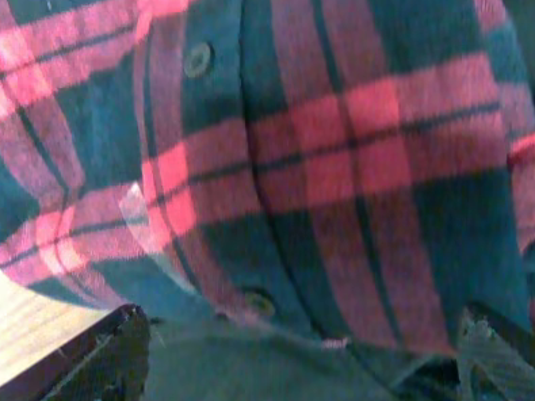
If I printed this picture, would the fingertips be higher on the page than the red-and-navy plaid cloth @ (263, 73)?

No.

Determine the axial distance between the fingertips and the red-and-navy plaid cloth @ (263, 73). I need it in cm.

5.1 centimetres along the approach axis.

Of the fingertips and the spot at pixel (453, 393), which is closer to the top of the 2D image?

The fingertips are closer to the top edge than the spot at pixel (453, 393).

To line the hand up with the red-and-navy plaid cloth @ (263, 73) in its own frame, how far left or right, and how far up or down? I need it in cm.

Shift 0.7 centimetres to the left and 4.2 centimetres up.

